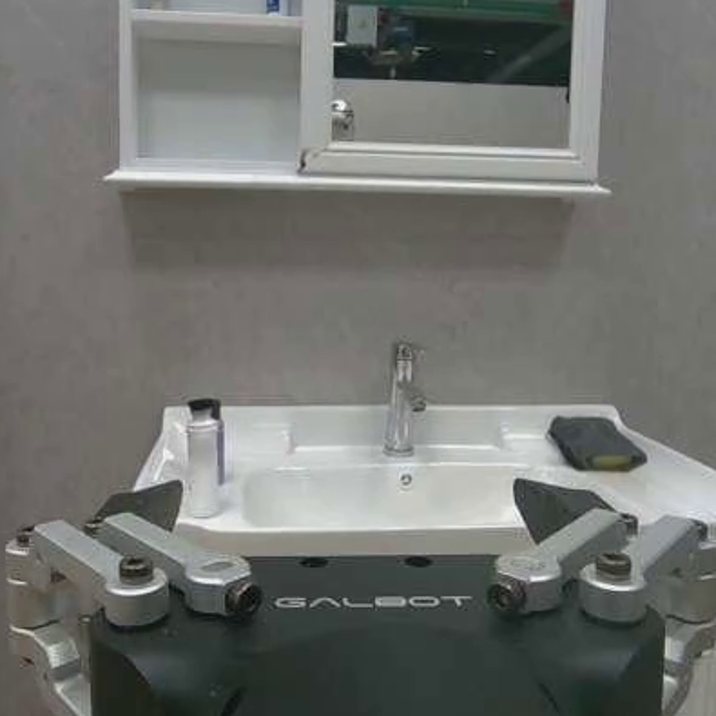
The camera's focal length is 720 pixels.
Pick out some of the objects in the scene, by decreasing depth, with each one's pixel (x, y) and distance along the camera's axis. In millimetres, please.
- chrome faucet: [406, 399], 1129 mm
- white bottle: [203, 430], 848 mm

